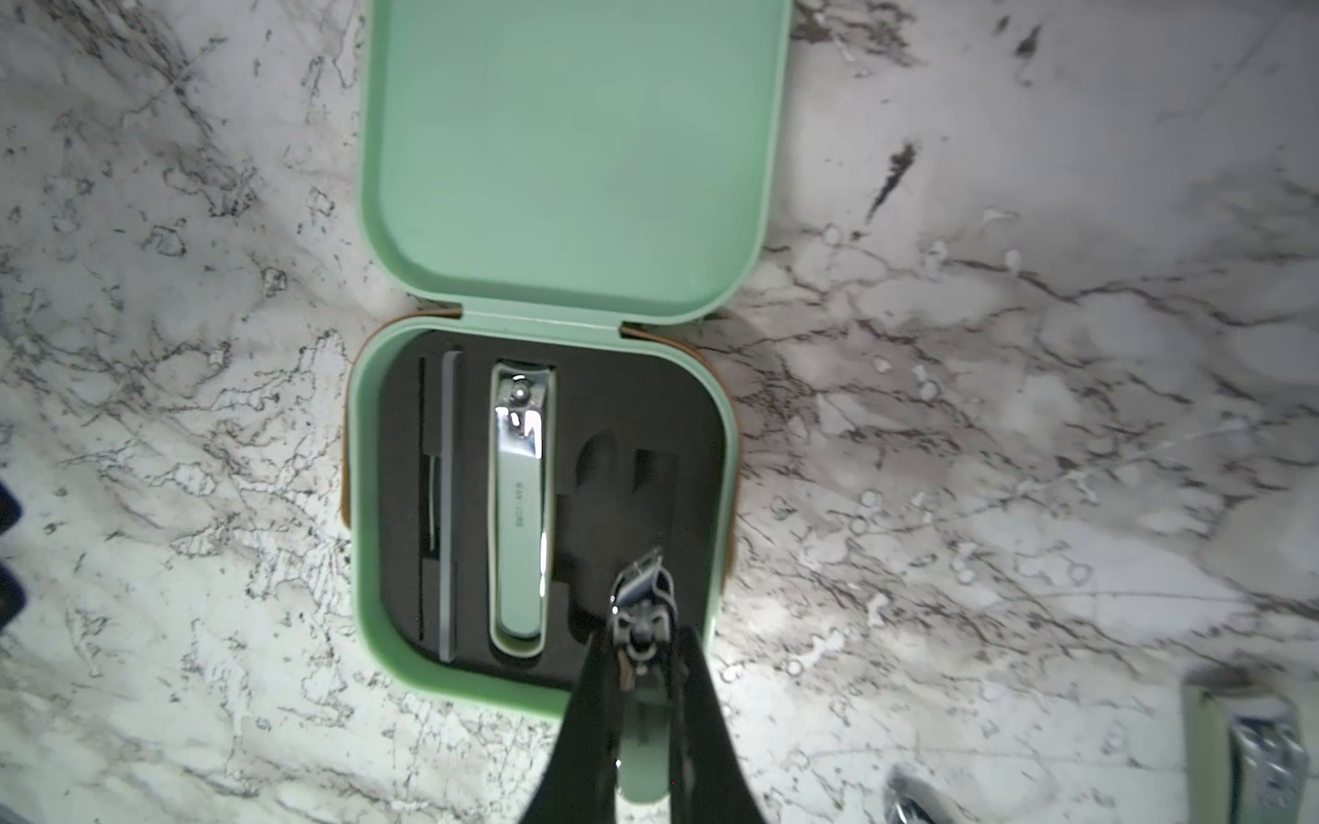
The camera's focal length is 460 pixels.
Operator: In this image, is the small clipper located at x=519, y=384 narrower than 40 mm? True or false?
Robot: true
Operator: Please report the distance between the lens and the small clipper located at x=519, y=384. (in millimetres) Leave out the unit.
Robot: 123
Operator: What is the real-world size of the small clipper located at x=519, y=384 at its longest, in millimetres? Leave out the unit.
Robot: 84
